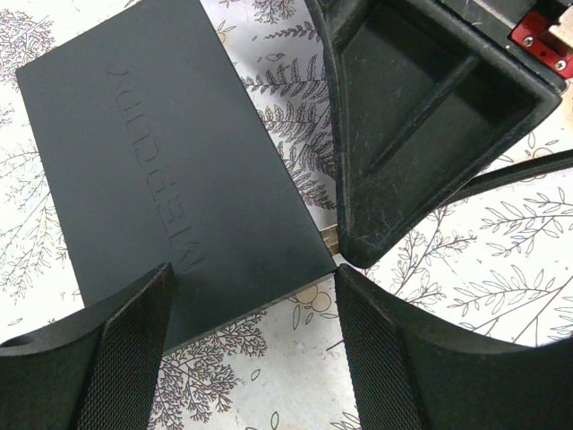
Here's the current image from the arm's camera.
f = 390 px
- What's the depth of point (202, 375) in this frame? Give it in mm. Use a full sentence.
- The camera is separated from point (202, 375) by 164mm.
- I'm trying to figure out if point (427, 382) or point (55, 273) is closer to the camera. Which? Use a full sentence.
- Of the two, point (427, 382) and point (55, 273), the one nearest the camera is point (427, 382).
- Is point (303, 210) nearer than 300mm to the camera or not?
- Yes.
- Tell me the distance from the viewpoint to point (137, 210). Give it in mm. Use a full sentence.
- The distance between the camera and point (137, 210) comes out to 158mm.
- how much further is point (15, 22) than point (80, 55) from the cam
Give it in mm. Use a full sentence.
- The range offset of point (15, 22) beyond point (80, 55) is 43mm.
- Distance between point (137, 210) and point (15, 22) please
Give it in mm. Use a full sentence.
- The straight-line distance between point (137, 210) and point (15, 22) is 170mm.
